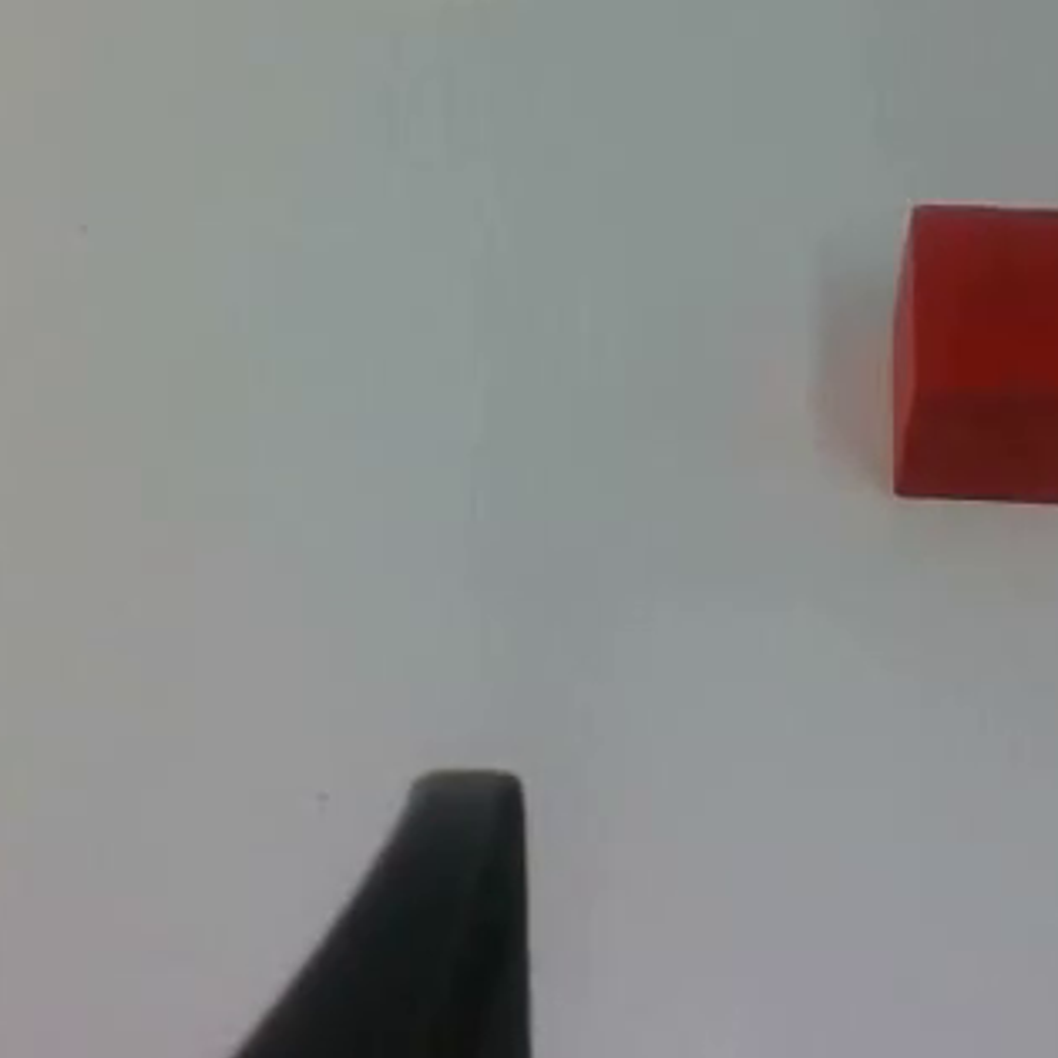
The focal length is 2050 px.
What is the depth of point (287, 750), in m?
0.446
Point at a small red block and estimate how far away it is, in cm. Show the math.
Location: (1016, 330)
Edge pixels: (1012, 497), (1024, 212)
Apparent span = √((1024 − 1012)² + (497 − 212)²) = 285 px
Physical span ≈ 6.5 cm
Depth = focal length × physical span / apparent span = 2050 × 6.5 / 285 = 46.8 cm
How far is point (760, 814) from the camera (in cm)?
43.4
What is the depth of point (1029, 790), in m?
0.436
